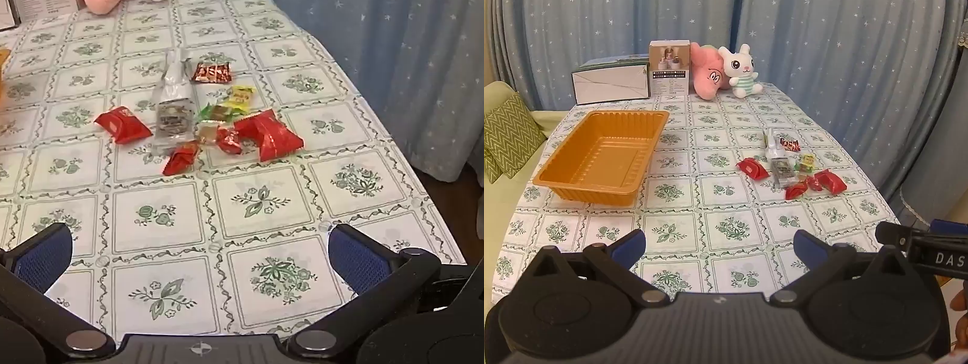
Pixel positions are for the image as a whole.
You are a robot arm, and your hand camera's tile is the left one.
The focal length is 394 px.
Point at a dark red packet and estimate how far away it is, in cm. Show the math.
Location: (211, 73)
Endpoints: (194, 73), (231, 74)
Size in the image = √((231 − 194)² + (74 − 73)²) = 37 px
True size ≈ 5.0 cm
Distance = focal length × true size ÷ size in the image = 394 × 5.0 ÷ 37 = 53.2 cm
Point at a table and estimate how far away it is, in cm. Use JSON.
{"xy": [255, 205], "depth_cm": 36.6}
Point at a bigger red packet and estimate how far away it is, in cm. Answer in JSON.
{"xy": [269, 137], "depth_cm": 39.7}
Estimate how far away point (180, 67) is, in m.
0.528
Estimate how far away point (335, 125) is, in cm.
43.8
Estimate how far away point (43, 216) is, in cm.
37.3
